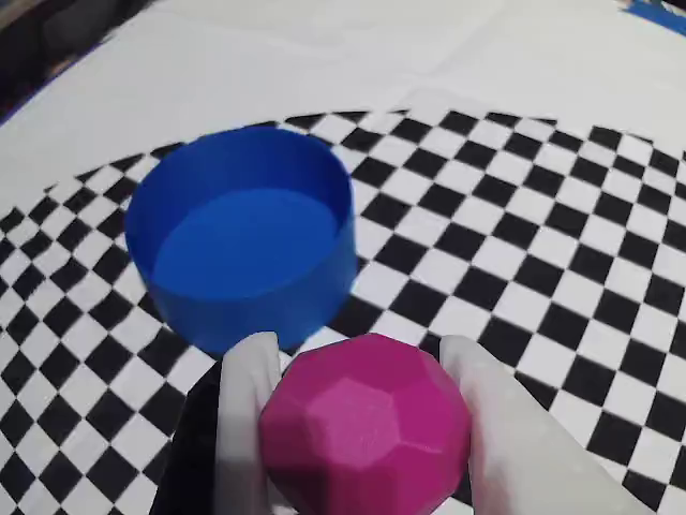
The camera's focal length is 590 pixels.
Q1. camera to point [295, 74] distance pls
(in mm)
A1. about 374 mm

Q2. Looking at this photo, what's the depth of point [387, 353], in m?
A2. about 0.092 m

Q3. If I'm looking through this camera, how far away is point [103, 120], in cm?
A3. about 35.8 cm

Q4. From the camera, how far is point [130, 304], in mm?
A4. about 256 mm

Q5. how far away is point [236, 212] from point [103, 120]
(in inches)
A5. about 6.2 in

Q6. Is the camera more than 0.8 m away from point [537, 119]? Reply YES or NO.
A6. NO

